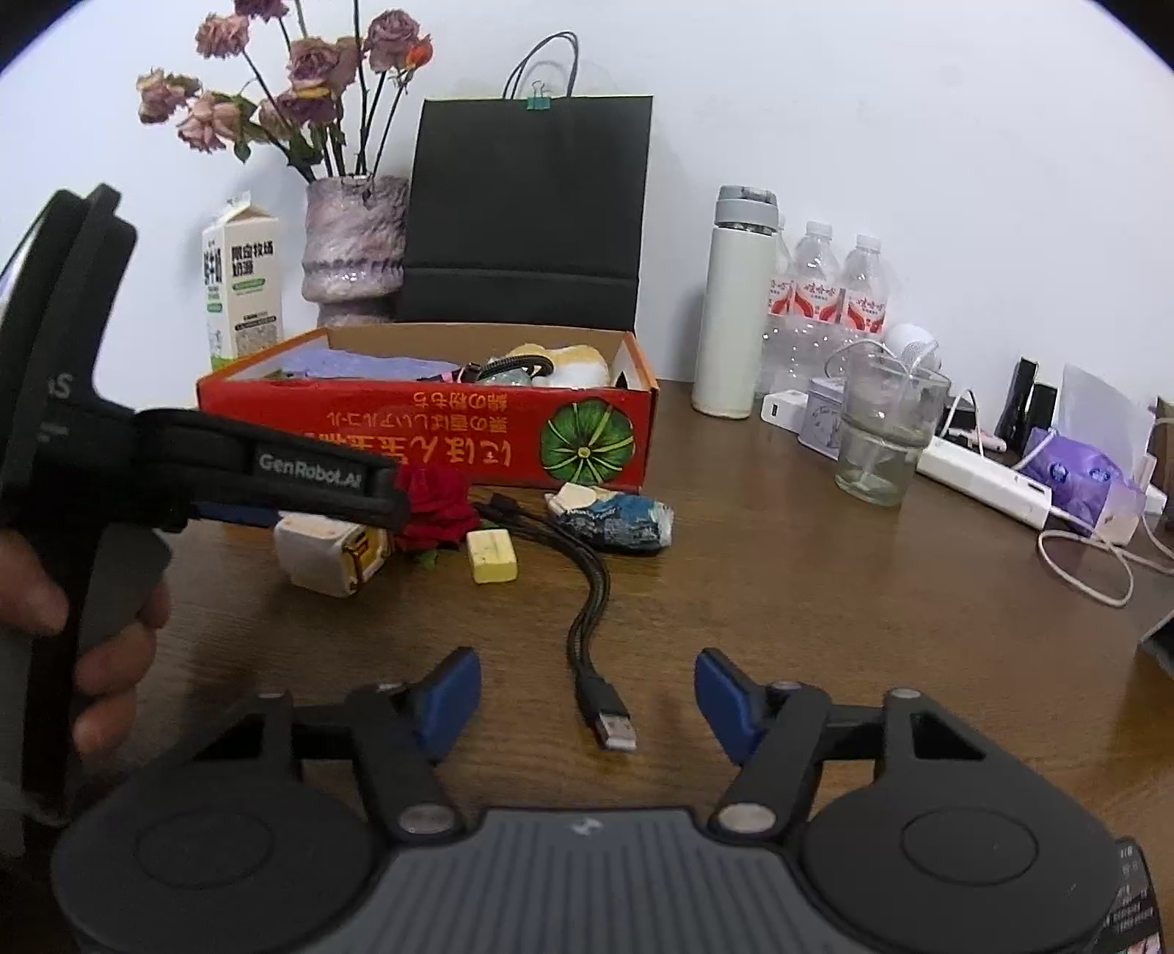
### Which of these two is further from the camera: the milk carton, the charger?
The milk carton

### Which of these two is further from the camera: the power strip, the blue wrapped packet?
The power strip

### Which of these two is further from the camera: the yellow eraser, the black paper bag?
The black paper bag

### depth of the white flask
About 0.471 metres

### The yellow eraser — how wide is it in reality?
About 0.023 metres

